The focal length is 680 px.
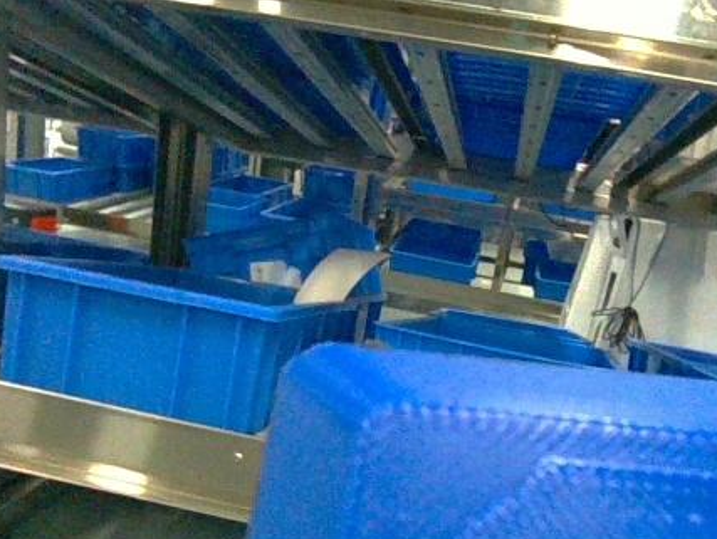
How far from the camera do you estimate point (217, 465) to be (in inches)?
31.73

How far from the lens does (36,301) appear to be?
86.7cm

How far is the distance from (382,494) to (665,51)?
71.8 cm

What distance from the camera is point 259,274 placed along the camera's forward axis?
1.385 m

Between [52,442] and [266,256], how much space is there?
61.1 centimetres

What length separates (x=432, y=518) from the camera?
63mm

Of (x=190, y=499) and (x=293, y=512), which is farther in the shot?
(x=190, y=499)

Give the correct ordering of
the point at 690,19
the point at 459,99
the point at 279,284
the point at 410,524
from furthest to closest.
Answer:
the point at 279,284 → the point at 459,99 → the point at 690,19 → the point at 410,524

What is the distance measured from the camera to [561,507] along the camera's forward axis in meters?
0.063

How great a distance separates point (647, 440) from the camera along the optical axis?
65 millimetres

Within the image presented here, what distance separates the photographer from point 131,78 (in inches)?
46.57

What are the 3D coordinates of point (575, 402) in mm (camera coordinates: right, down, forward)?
(23, 14, 70)

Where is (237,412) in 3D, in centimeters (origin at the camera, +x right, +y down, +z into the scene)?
(-14.3, 17.2, 82.0)

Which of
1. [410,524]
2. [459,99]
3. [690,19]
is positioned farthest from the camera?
[459,99]

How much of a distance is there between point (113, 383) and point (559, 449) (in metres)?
0.856

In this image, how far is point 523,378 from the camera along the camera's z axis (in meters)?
0.075

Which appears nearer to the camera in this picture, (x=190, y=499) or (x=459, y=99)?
(x=190, y=499)

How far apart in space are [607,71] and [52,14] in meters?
0.693

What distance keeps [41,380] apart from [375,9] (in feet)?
1.944

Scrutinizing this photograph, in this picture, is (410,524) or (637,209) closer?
(410,524)

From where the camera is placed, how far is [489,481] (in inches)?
2.53

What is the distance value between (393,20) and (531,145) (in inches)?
20.52

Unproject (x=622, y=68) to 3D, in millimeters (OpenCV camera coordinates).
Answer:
(261, -200, 664)
